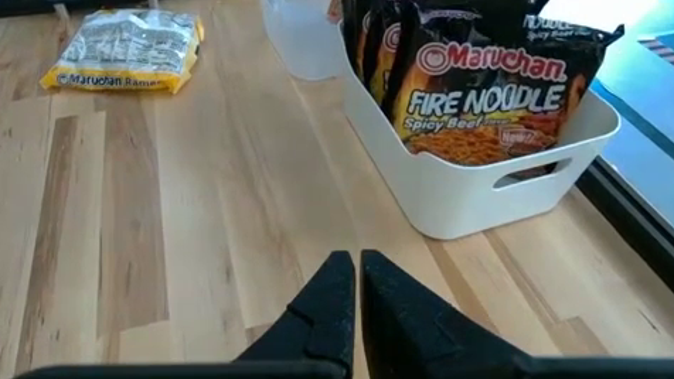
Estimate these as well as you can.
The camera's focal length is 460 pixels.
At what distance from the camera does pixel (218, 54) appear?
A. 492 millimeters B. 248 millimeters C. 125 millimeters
A
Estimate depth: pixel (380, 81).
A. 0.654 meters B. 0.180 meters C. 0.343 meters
C
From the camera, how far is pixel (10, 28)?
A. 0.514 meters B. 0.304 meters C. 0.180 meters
A
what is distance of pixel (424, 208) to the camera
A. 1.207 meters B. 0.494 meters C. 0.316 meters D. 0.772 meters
C
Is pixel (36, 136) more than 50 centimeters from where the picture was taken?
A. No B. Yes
A
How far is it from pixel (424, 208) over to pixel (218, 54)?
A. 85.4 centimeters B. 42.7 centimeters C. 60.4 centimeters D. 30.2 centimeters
D
